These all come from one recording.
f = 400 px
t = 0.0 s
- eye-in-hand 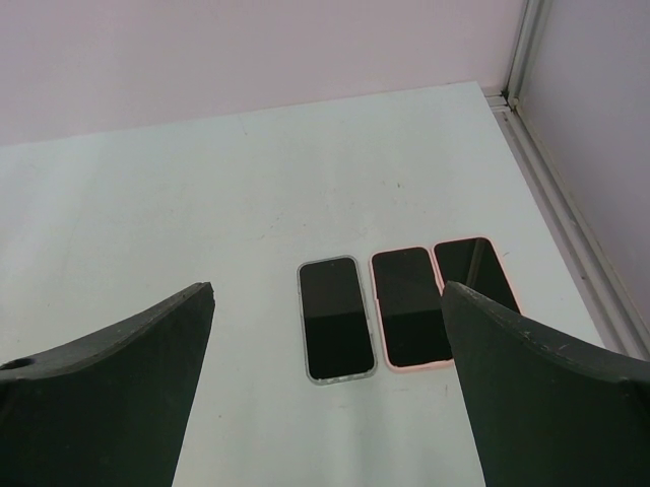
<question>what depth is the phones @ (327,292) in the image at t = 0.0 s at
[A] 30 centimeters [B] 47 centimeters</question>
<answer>[B] 47 centimeters</answer>
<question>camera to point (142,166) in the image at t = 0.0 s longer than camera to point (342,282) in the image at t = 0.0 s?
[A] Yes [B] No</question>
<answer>[A] Yes</answer>
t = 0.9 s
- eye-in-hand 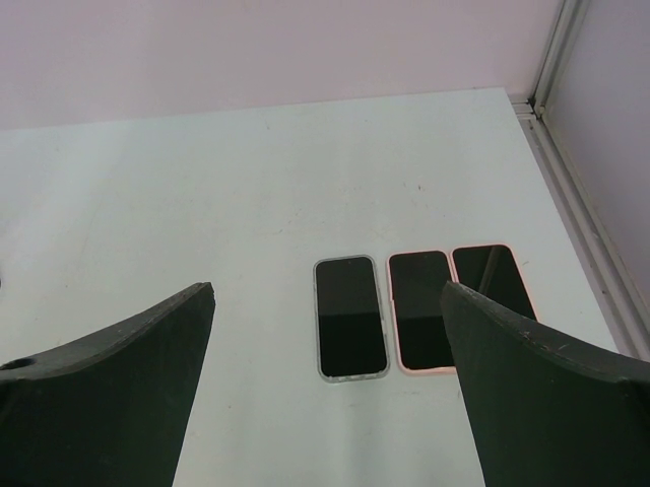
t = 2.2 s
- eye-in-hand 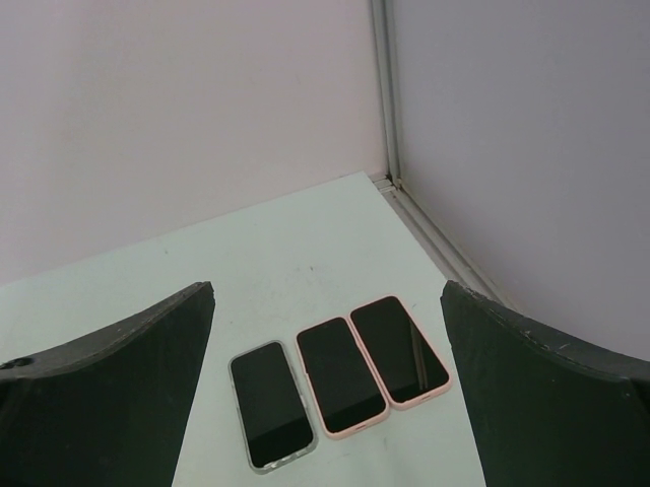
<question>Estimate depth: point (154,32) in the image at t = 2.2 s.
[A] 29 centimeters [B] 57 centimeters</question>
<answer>[B] 57 centimeters</answer>
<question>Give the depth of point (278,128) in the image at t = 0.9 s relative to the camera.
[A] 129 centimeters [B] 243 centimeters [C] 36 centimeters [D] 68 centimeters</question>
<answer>[D] 68 centimeters</answer>
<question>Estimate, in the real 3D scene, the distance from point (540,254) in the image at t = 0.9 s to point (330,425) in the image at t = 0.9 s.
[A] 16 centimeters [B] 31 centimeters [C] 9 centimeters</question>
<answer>[B] 31 centimeters</answer>
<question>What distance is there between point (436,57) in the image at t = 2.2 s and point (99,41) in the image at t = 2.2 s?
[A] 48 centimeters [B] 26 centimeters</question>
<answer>[A] 48 centimeters</answer>
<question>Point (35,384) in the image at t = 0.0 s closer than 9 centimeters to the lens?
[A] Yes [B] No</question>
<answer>[A] Yes</answer>
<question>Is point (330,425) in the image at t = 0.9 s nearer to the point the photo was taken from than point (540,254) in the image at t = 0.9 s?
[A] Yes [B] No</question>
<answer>[A] Yes</answer>
